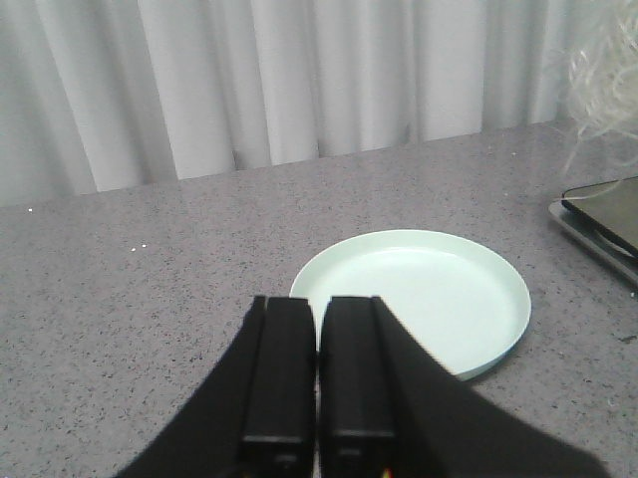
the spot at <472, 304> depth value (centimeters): 39
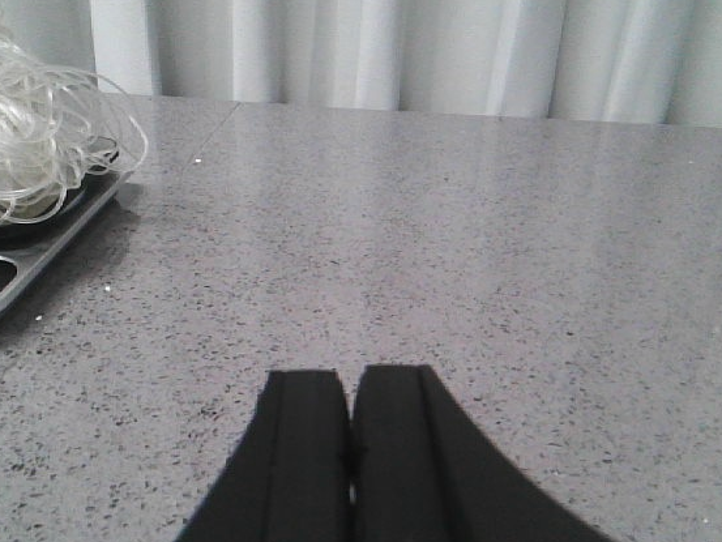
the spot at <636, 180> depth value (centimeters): 52
